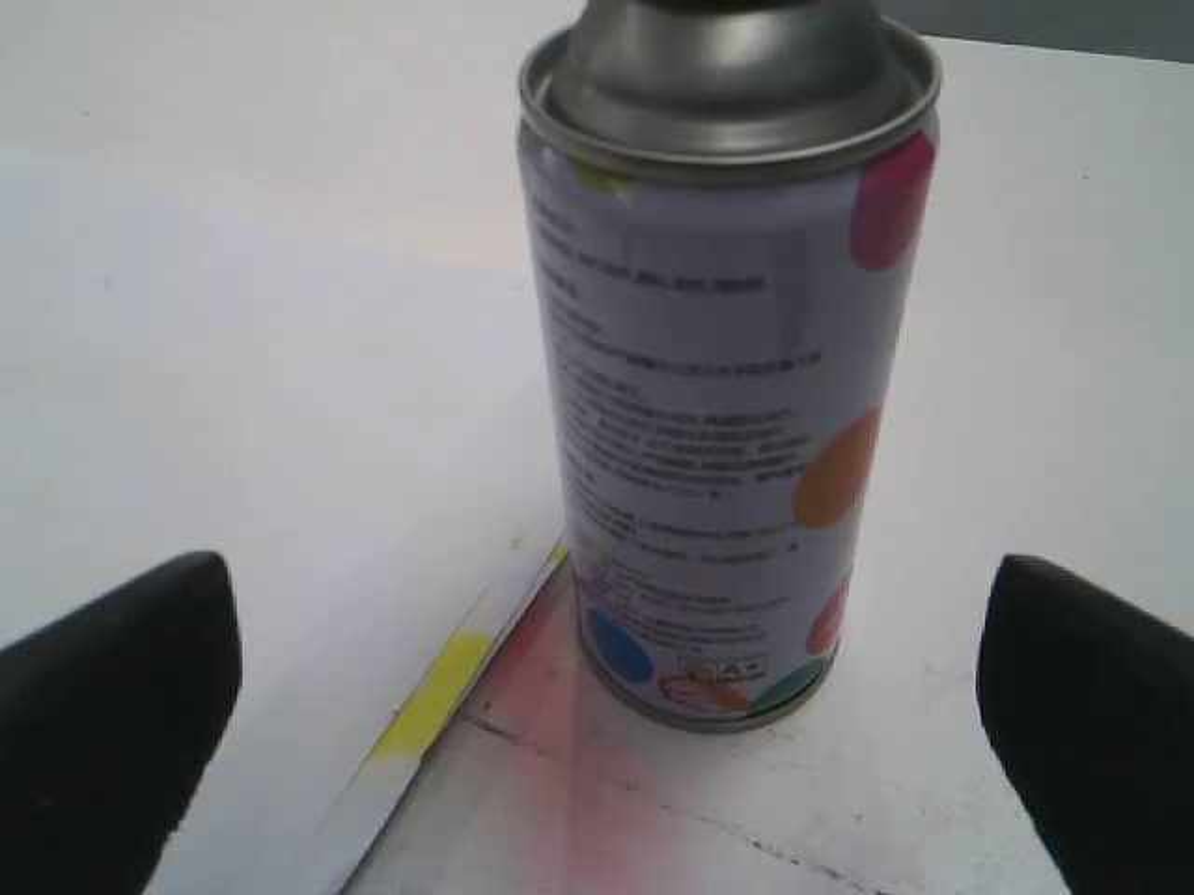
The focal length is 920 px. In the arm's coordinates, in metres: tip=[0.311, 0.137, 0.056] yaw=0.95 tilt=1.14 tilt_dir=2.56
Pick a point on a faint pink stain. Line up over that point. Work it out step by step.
Faint pink stain: pixel (616, 785)
Where the gripper would land: (622, 875)
Gap right in the picture ≈ -0.001 m
Gap up in the picture ≈ 0.017 m
Picture right, in the arm's axes = (cos(yaw), sin(yaw)) = (cos(0.95), sin(0.95)) = (0.582, 0.813)
Picture up, in the arm's axes = (-sin(yaw), cos(yaw)) = (-0.813, 0.582)
Move = gap right × picture right + gap up × picture up = -0.001 × (0.582, 0.813) + 0.017 × (-0.813, 0.582) = (-0.014, 0.009) m
Target = tip + move = (0.311, 0.137) + (-0.014, 0.009) = (0.297, 0.146) m
Distance to move = √((-0.014)² + 0.009²) = 0.017 m
Lined up already (within 0.02 m)? 0.017 < 0.02, so yes
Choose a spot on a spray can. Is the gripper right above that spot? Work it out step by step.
Spray can: pixel (719, 357)
Where the gripper would land: (622, 875)
Gap right in the picture ≈ 0.016 m
Gap up in the picture ≈ 0.032 m
Picture right, in the arm's axes = (cos(yaw), sin(yaw)) = (cos(0.95), sin(0.95)) = (0.582, 0.813)
Picture up, in the arm's axes = (-sin(yaw), cos(yaw)) = (-0.813, 0.582)
Move = gap right × picture right + gap up × picture up = 0.016 × (0.582, 0.813) + 0.032 × (-0.813, 0.582) = (-0.017, 0.032) m
Target = tip + move = (0.311, 0.137) + (-0.017, 0.032) = (0.294, 0.169) m
Distance to move = √((-0.017)² + 0.032²) = 0.036 m
Lined up (within 0.02 m)? 0.036 ≥ 0.02, so no
